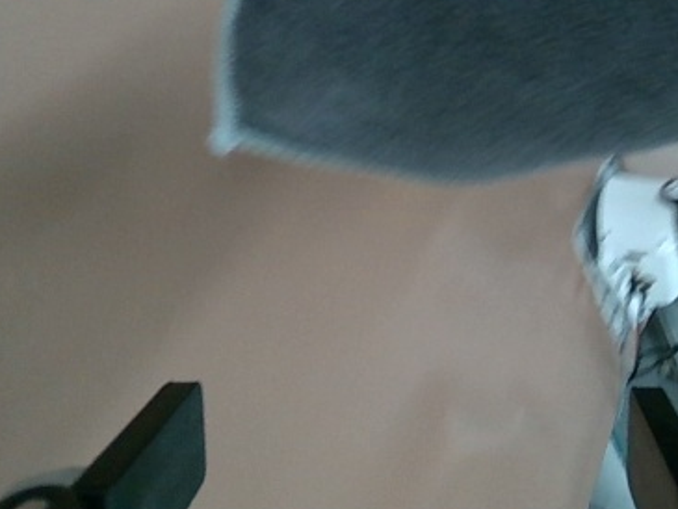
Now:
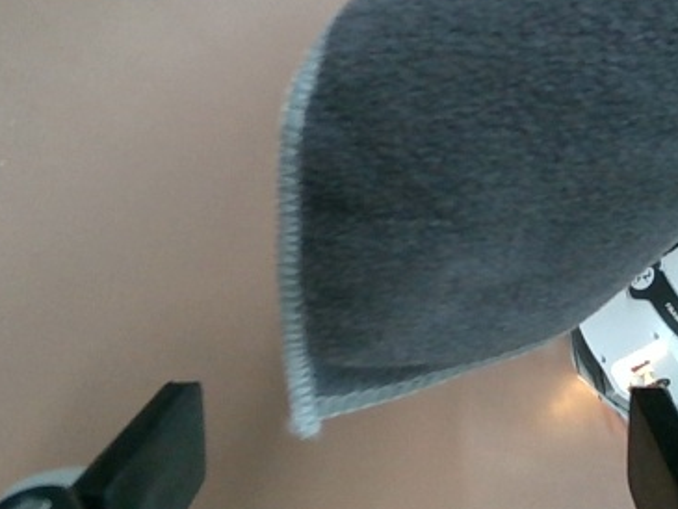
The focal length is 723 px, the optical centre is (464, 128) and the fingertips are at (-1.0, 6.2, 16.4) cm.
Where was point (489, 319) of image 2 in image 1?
[371, 140]
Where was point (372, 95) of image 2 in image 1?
out of view
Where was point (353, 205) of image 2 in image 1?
[270, 6]
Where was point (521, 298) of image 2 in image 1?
[398, 139]
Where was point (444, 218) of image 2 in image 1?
[332, 50]
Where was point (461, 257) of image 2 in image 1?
[344, 85]
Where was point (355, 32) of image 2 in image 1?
out of view
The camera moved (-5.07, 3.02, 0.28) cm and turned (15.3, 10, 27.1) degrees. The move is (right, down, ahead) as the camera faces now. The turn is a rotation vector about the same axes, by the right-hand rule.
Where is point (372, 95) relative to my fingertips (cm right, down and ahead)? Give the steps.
In image 1: out of view, so can't triangulate
Depth by eye ≈ 17.5 cm
Right of the camera = (x - centre x) * depth / focal length = (372 - 464) * 17.5 / 723 = -2.2 cm
Down from the camera = (y - centre y) * depth / focal length = (95 - 128) * 17.5 / 723 = -0.8 cm
From the fingertips = (right, down, depth) - fingertips = (-2.2, -0.8, 17.5) - (-1.0, 6.2, 16.4) = (-1.2, -7.0, 1.1) cm
Between the fingers? no
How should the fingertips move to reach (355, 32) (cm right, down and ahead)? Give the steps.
In image 1: out of view, so can't triangulate
Depth by eye ≈ 17.7 cm
Right of the camera = (x - centre x) * depth / focal length = (355 - 464) * 17.7 / 723 = -2.7 cm
Down from the camera = (y - centre y) * depth / focal length = (32 - 128) * 17.7 / 723 = -2.4 cm
From the fingertips = (right, down, depth) - fingertips = (-2.7, -2.4, 17.7) - (-1.0, 6.2, 16.4) = (-1.7, -8.6, 1.3) cm
Between the fingers? no
